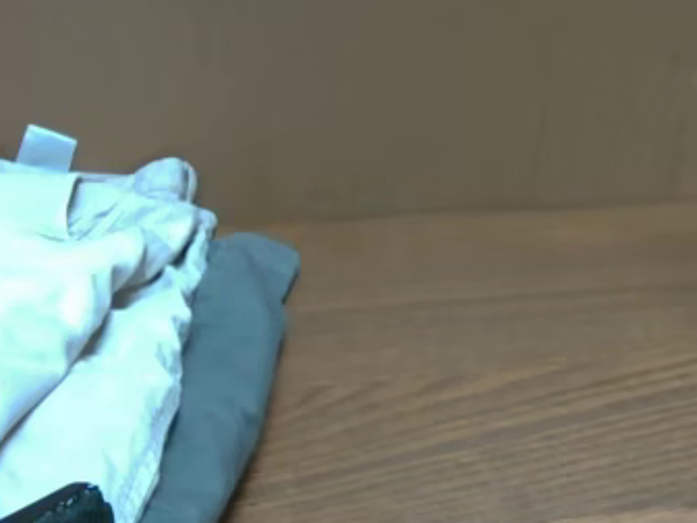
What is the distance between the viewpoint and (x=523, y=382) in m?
0.401

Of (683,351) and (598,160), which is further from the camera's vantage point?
(598,160)

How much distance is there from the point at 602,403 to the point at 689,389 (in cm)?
5.9

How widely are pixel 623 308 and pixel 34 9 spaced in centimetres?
48.6

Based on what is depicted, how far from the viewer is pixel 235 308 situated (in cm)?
41.2

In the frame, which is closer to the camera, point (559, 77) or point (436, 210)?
point (559, 77)

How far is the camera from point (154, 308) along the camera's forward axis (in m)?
0.368

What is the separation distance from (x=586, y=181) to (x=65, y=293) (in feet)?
1.566

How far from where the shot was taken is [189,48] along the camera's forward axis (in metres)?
0.552

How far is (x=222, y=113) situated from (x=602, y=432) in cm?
39.4

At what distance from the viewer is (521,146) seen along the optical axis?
609 mm

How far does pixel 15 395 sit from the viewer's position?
0.268 m

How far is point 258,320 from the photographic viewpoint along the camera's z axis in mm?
403

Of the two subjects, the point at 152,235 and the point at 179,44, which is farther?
the point at 179,44

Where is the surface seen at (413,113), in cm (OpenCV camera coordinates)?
(5.8, -12.8, 58.7)

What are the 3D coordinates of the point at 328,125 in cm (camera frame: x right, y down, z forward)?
(-1.5, -11.6, 58.9)

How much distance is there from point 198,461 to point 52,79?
386mm

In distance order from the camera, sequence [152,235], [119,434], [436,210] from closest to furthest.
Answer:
[119,434] → [152,235] → [436,210]

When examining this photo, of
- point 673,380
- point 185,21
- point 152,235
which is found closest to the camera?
point 673,380

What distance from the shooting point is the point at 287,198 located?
620mm

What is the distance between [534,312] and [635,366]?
0.086 meters

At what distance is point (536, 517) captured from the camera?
1.007 feet

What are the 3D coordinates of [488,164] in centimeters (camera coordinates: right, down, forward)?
(13.0, -8.9, 61.6)
